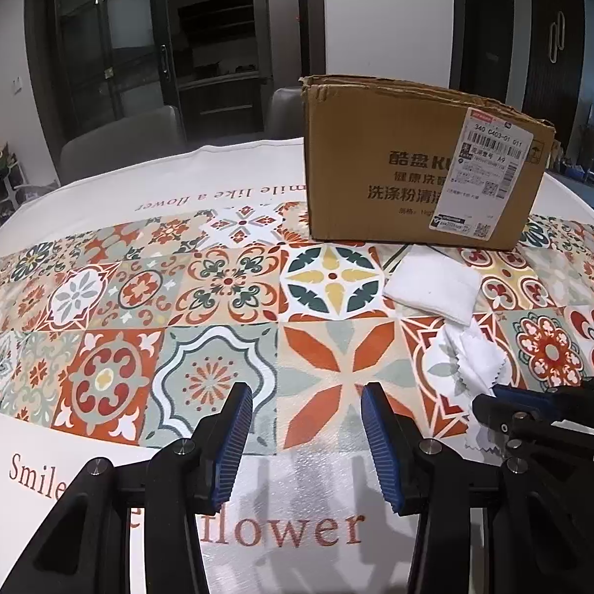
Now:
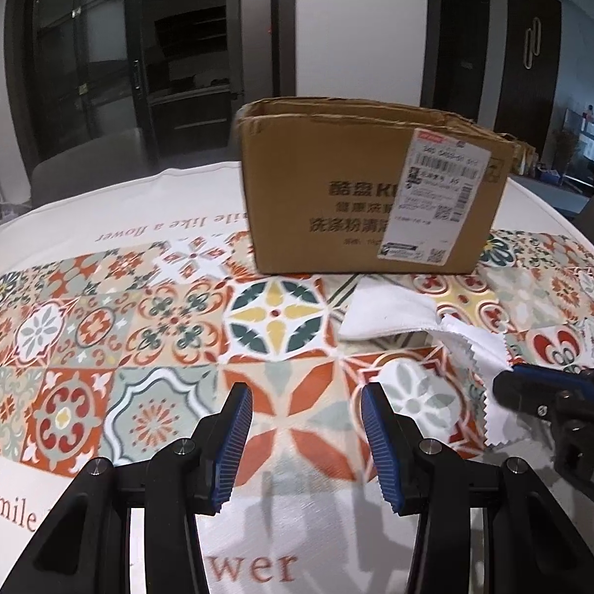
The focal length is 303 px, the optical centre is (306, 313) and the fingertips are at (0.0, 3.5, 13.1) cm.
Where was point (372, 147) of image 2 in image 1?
[430, 121]
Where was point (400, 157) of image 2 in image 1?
[455, 133]
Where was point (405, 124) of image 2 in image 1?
[459, 102]
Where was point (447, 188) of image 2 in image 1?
[494, 165]
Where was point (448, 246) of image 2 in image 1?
[493, 222]
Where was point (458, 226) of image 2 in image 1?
[502, 203]
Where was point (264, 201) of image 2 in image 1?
[325, 167]
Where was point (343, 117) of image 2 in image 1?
[404, 91]
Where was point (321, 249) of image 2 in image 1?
[377, 216]
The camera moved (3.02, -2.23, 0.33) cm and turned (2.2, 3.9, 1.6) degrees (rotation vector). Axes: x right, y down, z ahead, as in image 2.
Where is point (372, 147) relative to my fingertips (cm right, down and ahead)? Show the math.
Same point in image 1: (430, 121)
Lens distortion: too large to triangulate
Depth ≈ 19.6 cm
Right of the camera ≈ 4.9 cm
Down from the camera ≈ -12.3 cm
Offset = (right, down, depth) - fingertips = (4.9, -12.3, 19.6) - (0.0, 3.5, 13.1) = (4.9, -15.8, 6.5) cm
If I closed now, would that point be between the fingertips? no
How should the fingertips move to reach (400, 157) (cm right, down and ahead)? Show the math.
Same point in image 1: (455, 133)
Lens distortion: too large to triangulate
Depth ≈ 20.1 cm
Right of the camera ≈ 7.2 cm
Down from the camera ≈ -11.9 cm
Offset = (right, down, depth) - fingertips = (7.2, -11.9, 20.1) - (0.0, 3.5, 13.1) = (7.2, -15.4, 7.0) cm
If I closed now, would that point be between the fingertips? no
